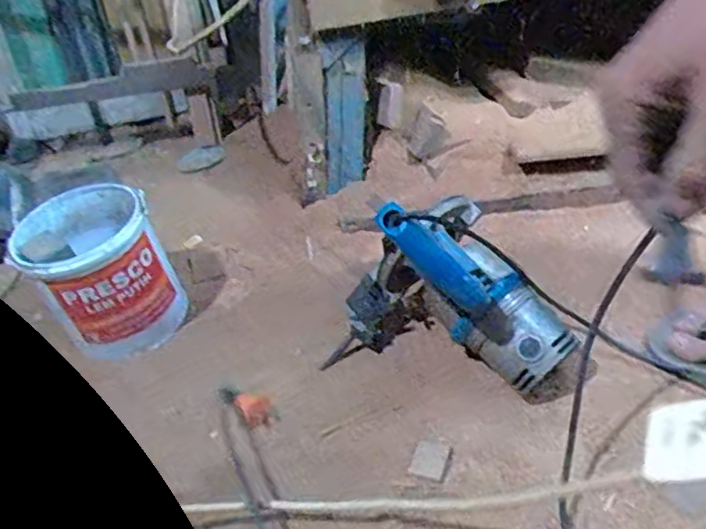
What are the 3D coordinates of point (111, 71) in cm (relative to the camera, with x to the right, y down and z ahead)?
(-50.6, -40.5, 131.2)

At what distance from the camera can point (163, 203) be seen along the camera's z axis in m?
1.240

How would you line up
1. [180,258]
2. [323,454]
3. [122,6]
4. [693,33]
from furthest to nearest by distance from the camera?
[122,6] > [180,258] > [323,454] > [693,33]

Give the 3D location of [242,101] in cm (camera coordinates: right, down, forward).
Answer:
(-26.4, -39.1, 149.5)

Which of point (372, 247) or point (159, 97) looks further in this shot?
point (159, 97)

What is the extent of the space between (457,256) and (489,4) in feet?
1.320

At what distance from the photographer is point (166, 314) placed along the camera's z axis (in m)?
0.918

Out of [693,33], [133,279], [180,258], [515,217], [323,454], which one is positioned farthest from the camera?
[180,258]

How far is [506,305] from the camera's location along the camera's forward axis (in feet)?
2.323

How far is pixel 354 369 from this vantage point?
0.824 meters

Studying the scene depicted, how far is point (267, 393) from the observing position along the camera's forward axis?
806 millimetres

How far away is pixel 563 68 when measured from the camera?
95.4 cm

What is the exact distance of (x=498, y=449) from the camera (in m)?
0.692

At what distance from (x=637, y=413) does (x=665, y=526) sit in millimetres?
140

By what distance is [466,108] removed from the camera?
3.230 ft

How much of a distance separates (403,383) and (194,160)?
0.795 meters

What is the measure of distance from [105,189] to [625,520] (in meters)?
0.793

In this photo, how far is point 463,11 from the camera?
872 mm

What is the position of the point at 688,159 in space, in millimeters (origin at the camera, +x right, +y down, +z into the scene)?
(162, -51, 301)

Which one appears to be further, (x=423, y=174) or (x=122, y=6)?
(x=122, y=6)

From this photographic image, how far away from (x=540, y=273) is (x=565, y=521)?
44.5 cm

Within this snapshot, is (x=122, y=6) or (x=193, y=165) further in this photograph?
(x=122, y=6)

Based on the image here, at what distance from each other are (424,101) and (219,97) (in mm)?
655
